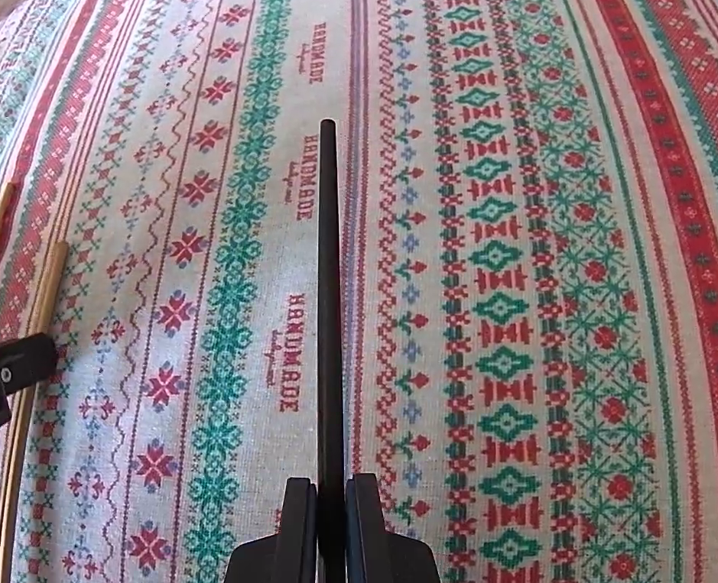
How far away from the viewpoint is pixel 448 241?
0.620 ft

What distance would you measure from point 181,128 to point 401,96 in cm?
10.3

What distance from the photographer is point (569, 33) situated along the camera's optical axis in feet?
0.707

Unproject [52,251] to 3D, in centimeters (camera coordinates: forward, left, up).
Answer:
(24.1, 14.4, 2.1)

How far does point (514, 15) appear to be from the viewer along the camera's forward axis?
8.97 inches

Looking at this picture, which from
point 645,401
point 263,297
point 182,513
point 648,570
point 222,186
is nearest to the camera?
point 648,570

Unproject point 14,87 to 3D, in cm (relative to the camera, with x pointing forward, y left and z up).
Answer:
(31.7, 23.0, 14.4)

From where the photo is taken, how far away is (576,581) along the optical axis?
0.132 meters

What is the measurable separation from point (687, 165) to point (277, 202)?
0.154m

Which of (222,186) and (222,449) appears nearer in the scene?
(222,449)

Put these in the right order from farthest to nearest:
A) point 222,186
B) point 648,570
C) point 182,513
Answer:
point 222,186
point 182,513
point 648,570

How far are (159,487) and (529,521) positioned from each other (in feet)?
0.396

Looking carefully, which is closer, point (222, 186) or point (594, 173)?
point (594, 173)

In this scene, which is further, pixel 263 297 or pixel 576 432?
pixel 263 297

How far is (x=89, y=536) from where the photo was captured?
17.6 cm

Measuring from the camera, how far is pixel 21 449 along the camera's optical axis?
200mm

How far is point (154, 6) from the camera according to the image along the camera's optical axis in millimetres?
306

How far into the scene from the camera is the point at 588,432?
15.0cm

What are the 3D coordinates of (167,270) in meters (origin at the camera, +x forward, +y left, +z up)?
(0.216, 0.075, 0.009)

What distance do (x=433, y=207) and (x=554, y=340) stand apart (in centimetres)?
6.4

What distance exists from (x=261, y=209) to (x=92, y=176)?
104 millimetres

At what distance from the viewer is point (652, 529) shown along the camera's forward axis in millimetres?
131

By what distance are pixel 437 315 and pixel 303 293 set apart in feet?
0.156
